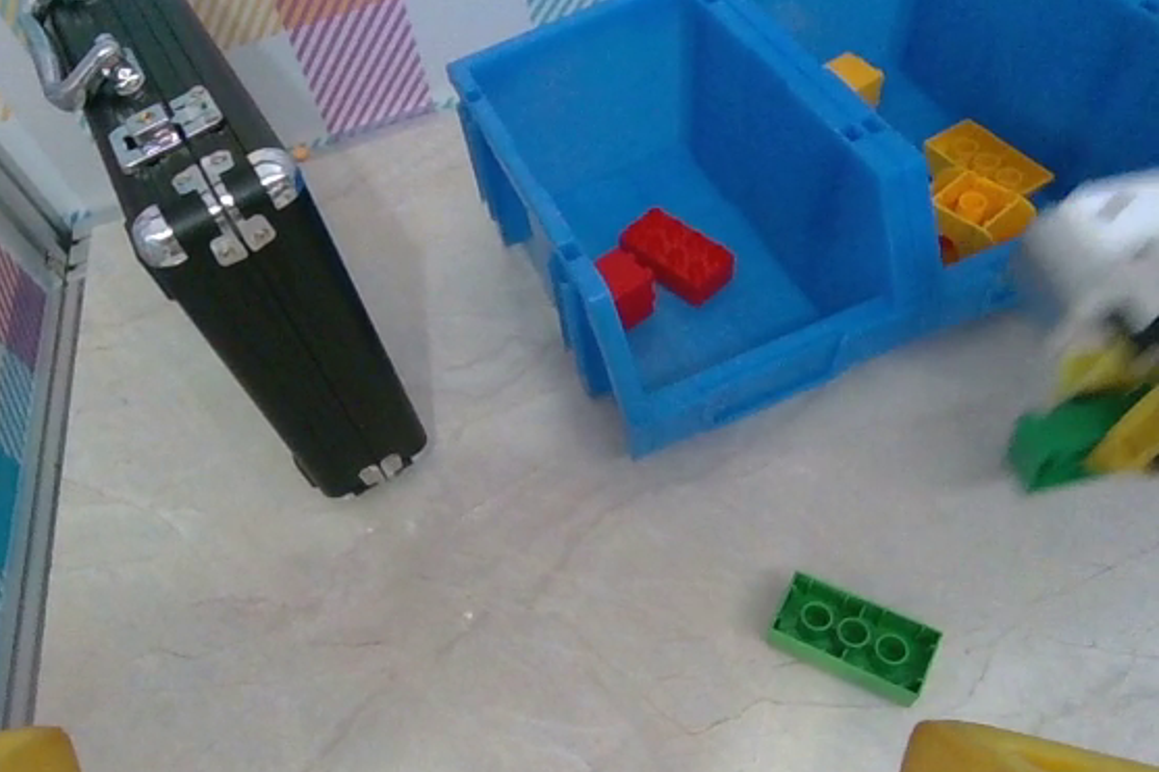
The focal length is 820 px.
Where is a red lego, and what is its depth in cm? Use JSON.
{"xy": [685, 259], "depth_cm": 47.4}
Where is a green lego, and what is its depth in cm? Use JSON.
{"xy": [879, 650], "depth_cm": 34.7}
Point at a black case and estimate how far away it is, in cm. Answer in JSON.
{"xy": [217, 198], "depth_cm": 28.3}
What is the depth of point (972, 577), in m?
0.373
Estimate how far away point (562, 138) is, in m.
0.513
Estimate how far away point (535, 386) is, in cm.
47.8
